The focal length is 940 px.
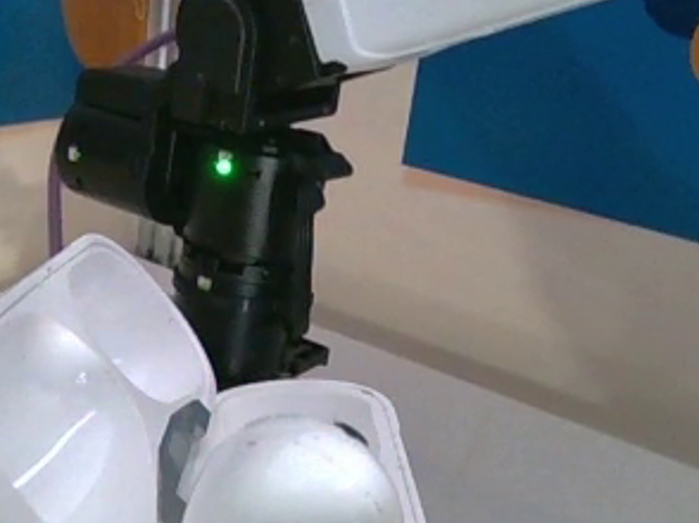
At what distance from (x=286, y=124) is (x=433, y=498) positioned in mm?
250

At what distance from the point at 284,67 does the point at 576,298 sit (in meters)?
0.414

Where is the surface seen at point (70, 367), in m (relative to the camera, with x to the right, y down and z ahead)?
(-0.021, 0.008, 0.069)

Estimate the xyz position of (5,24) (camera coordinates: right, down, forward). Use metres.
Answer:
(-0.262, -0.180, 0.693)

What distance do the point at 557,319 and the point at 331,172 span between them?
358mm

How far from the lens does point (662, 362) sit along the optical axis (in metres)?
0.698

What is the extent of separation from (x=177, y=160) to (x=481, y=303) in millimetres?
392

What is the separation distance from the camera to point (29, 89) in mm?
732

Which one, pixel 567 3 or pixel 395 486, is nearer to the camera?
pixel 395 486

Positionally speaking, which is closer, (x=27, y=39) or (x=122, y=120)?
(x=122, y=120)

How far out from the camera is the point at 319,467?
0.208 ft

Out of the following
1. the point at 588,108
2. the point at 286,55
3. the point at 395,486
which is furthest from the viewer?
the point at 588,108

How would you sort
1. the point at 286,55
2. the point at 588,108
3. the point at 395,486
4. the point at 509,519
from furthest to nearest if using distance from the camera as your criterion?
the point at 588,108, the point at 509,519, the point at 286,55, the point at 395,486

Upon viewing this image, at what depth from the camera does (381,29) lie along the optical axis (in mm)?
358

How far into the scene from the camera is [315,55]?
0.369m

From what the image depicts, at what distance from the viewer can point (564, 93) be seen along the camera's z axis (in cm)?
69.3

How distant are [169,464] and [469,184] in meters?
0.686

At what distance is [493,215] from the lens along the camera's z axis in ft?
2.433

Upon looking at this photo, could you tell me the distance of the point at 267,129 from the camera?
397 millimetres

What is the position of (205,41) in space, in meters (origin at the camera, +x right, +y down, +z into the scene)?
(-0.058, -0.089, 0.374)

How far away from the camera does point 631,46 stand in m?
0.663

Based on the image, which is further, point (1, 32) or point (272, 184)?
point (1, 32)

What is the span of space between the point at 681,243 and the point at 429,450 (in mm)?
239
